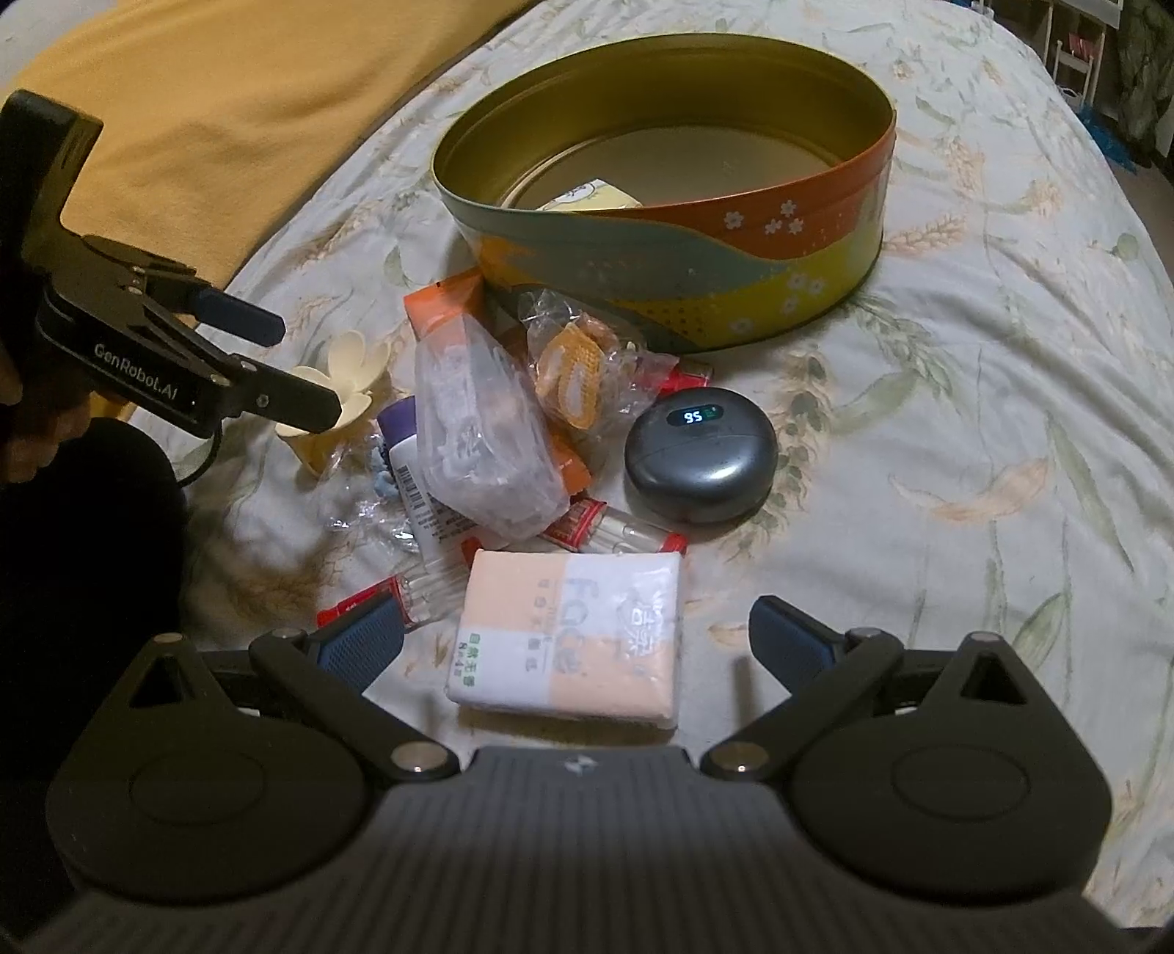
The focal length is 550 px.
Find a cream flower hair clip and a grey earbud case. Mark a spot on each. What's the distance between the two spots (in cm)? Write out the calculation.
Cream flower hair clip: pixel (351, 367), depth ≈ 26.1 cm
Grey earbud case: pixel (701, 461), depth ≈ 19.6 cm
Offset across the image ≈ 16.9 cm
Depth offset = 26.1 − 19.6 = 6.5 cm
Total distance = √(offset across the image² + depth offset²) = √(16.9² + 6.5²) = 18.1 cm
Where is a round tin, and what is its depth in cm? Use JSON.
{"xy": [874, 235], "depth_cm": 23.1}
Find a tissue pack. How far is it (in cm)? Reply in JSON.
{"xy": [572, 640], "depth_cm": 15.6}
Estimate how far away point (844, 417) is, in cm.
21.0
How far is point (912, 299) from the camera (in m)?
0.235
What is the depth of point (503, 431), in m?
0.195
